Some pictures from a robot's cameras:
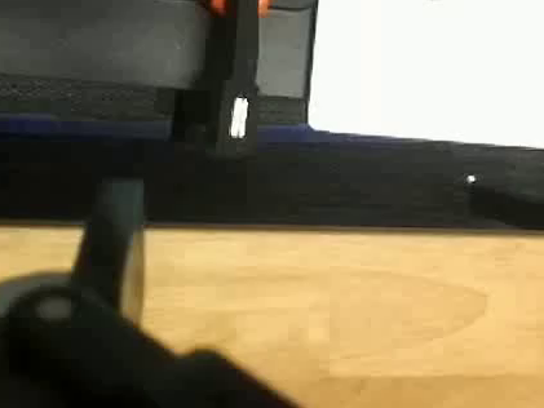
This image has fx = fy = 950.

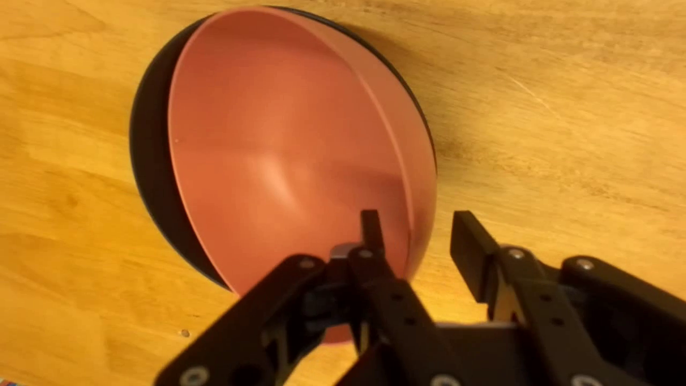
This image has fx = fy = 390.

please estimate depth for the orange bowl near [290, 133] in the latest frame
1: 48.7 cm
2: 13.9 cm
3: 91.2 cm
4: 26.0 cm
4: 26.0 cm
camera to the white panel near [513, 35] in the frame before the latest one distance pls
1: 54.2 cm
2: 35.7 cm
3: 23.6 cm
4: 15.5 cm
1: 54.2 cm
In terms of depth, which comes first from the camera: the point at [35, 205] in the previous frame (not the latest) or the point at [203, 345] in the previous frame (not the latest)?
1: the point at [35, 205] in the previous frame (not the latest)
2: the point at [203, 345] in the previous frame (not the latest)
2: the point at [203, 345] in the previous frame (not the latest)
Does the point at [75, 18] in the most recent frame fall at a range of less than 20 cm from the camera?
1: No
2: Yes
1: No
